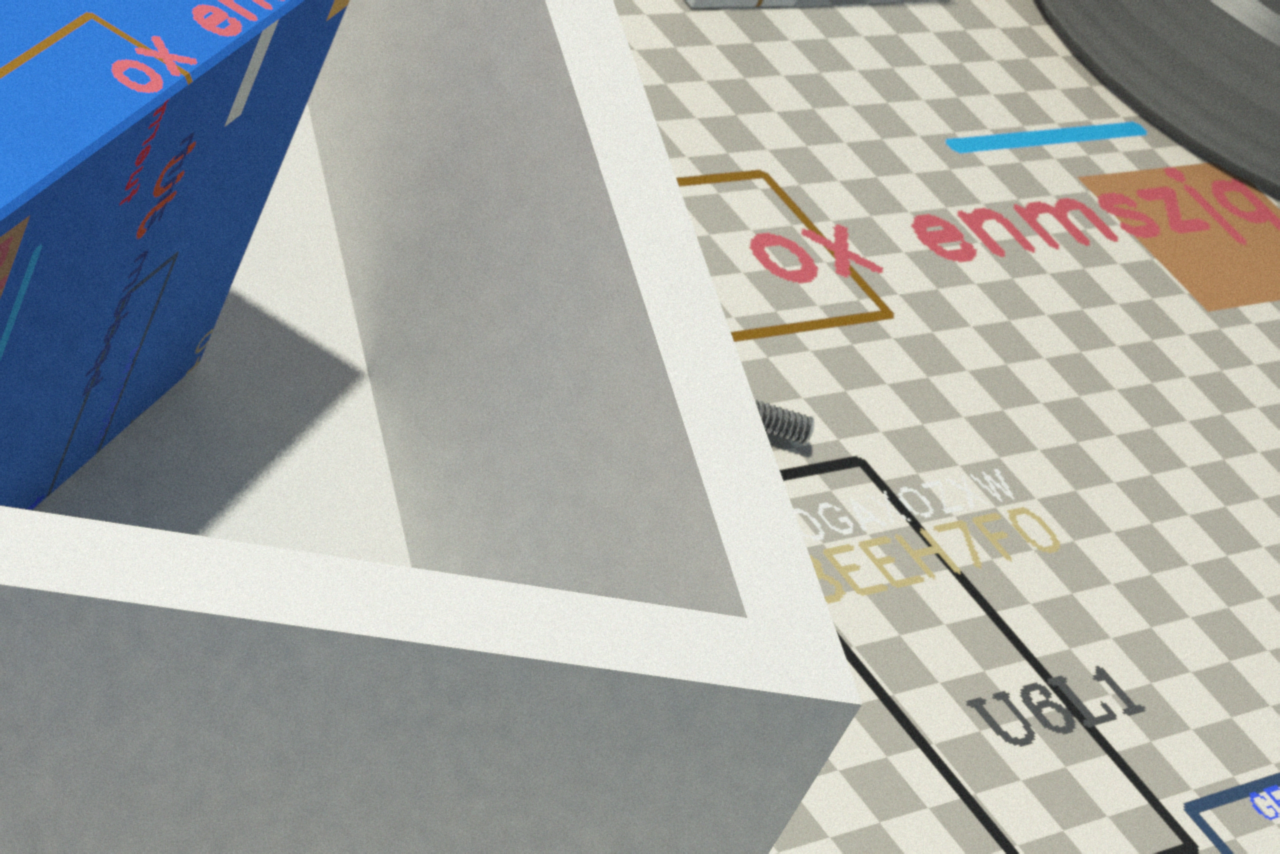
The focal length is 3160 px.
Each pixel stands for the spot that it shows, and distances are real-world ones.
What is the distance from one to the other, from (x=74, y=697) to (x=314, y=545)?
0.125m

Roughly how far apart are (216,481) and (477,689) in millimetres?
123

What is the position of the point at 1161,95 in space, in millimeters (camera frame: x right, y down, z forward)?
(107, -68, 650)

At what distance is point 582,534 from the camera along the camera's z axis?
1.303 ft

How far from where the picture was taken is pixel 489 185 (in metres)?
0.446

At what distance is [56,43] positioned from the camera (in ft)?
1.234

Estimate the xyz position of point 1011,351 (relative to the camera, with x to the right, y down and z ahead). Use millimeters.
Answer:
(66, -14, 566)

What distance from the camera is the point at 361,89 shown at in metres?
0.505

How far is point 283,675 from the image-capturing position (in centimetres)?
32.6

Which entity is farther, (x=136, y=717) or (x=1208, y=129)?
(x=1208, y=129)

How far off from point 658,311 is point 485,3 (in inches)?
3.42

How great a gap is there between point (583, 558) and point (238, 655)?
3.18 inches

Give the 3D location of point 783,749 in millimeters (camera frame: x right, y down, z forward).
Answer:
(16, 36, 351)

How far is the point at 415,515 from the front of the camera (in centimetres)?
45.2

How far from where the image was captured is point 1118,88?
2.158ft

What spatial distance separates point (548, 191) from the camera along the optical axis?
1.397 feet

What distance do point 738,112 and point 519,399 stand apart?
0.180 meters

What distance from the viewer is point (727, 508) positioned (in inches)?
14.41

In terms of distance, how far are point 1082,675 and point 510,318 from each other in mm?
124

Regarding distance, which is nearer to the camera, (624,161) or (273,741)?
(273,741)

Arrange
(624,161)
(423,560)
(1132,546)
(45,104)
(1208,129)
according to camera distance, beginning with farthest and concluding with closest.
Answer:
(1208,129), (1132,546), (423,560), (624,161), (45,104)

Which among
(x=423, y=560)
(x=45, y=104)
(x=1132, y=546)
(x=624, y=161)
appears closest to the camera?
(x=45, y=104)
